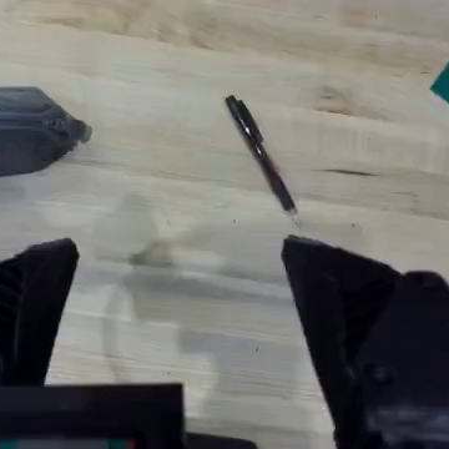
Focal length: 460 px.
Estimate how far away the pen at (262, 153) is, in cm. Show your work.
Physical size ≈ 14.5 cm
Edge pixels: (230, 96), (301, 224)
Size in the image = sqrt((301 - 230)^2 + (224 - 96)^2) = 146 px
Depth = focal length * physical size / size in the image = 460 * 14.5 / 146 = 45.7 cm
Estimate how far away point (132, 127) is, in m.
0.46
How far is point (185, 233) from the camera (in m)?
0.45
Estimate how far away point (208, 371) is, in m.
0.45
